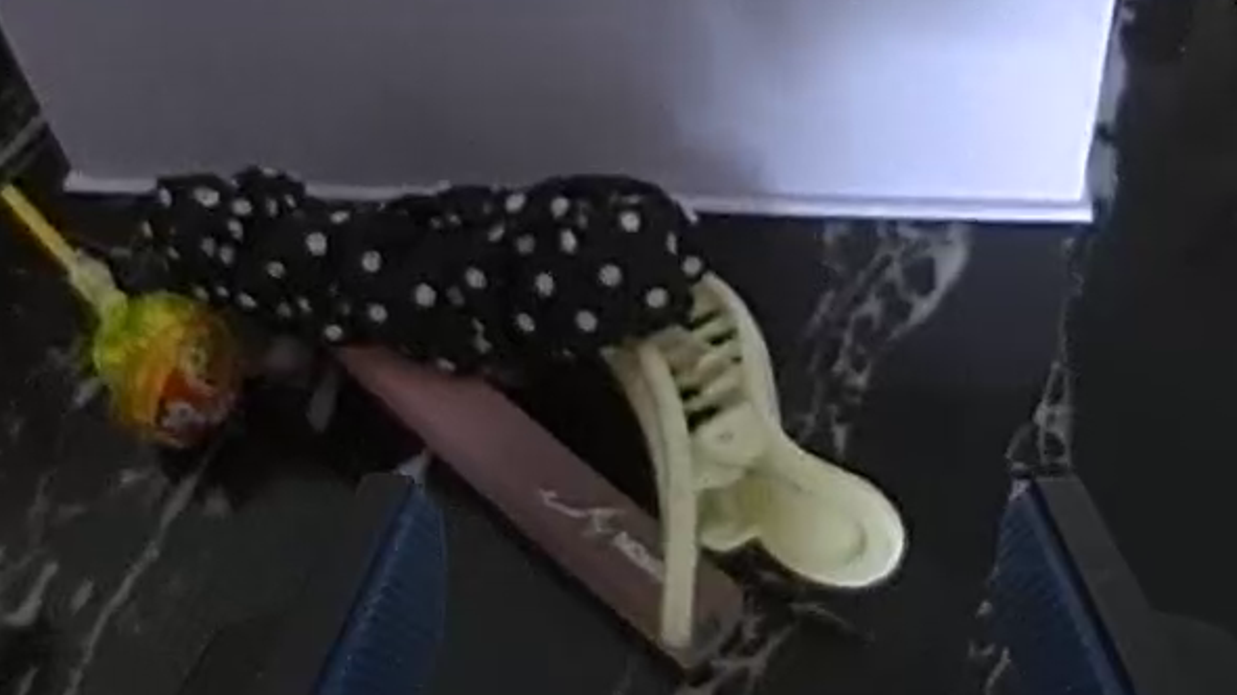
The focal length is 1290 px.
Question: Suppose the lollipop gets nudged to the left in the picture; would it end up more centred?
Answer: no

Question: Which side of the lollipop, right or left in the camera view, faces away from the mauve bar?
Answer: left

Question: Treated as a south-up map, would the lollipop lie to the north of the mauve bar?
Answer: no

